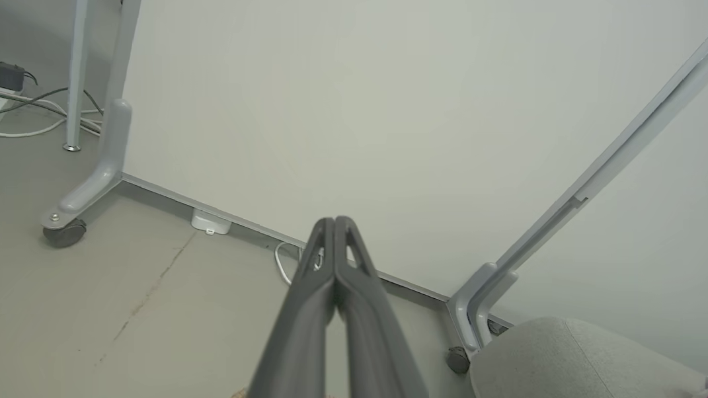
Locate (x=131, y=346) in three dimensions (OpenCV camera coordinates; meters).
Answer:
(-0.371, 0.246, 0.512)

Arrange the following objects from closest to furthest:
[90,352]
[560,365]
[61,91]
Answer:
[90,352] → [560,365] → [61,91]

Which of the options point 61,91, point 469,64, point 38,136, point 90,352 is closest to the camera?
point 90,352

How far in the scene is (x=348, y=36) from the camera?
59.1 centimetres

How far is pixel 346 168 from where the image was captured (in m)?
0.72

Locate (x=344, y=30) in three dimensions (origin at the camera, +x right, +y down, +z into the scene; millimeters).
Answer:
(-18, -306, 586)

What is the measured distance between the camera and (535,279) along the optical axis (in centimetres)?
92.2

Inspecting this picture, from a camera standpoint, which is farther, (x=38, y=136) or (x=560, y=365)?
(x=38, y=136)

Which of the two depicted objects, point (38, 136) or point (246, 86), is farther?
point (38, 136)

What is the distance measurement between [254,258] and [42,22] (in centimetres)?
132.6

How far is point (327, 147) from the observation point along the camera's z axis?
697 millimetres

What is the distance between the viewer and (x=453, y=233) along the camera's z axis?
82.4cm

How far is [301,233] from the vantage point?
803 millimetres

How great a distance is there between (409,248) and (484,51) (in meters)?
0.48

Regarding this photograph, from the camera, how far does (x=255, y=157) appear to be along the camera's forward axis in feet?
2.30

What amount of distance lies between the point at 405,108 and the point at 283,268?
0.49 metres

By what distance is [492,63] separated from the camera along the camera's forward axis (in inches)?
24.53

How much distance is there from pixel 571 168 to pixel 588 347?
0.39 meters

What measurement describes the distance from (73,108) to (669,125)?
1.38 metres

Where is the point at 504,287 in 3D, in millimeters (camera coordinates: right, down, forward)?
(428, 252, 923)

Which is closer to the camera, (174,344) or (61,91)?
(174,344)

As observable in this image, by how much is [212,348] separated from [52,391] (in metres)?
0.23

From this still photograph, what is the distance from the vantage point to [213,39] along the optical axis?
0.58 meters
